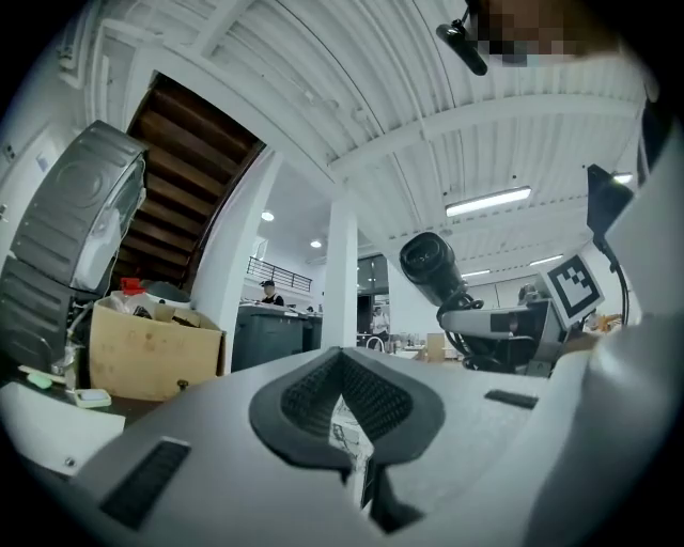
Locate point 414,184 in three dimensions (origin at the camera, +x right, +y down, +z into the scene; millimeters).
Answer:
(935, -1085, 1782)

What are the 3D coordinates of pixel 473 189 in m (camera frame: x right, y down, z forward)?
(1.816, -1.096, 1.674)

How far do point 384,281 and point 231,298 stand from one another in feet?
20.99

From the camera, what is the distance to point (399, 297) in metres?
5.89

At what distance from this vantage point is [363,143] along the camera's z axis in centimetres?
135.6

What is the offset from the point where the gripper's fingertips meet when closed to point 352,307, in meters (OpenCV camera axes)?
(0.102, 0.271, 1.289)

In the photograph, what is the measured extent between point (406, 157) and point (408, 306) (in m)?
5.19

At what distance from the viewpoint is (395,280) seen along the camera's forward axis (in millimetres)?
6155

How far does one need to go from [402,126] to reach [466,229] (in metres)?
2.03

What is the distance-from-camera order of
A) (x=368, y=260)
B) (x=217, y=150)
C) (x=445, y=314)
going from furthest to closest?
(x=368, y=260) → (x=217, y=150) → (x=445, y=314)

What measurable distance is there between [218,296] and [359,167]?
1.64 meters

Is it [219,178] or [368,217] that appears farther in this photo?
[368,217]

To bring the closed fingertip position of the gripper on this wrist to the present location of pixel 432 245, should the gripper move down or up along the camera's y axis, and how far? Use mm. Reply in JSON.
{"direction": "up", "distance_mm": 84}

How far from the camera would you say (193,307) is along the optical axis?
1366mm

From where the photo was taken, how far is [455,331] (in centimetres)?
14.9

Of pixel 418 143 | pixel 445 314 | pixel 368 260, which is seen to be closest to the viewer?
pixel 445 314

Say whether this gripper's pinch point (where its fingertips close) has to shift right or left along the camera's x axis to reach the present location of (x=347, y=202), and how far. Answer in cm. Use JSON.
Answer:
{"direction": "right", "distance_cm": 8.3}

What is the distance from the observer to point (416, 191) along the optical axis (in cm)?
188.8

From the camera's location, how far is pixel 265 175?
1.10m

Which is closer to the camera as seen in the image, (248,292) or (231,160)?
(231,160)

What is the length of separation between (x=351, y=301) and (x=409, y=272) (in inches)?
48.57

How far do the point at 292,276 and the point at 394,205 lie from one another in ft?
20.82

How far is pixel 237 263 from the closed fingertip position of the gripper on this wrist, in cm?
97.1

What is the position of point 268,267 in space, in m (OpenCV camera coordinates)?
(-3.125, -0.127, 6.796)

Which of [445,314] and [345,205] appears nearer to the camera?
[445,314]

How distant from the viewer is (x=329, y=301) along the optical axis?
55.89 inches

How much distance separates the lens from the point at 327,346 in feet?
4.22
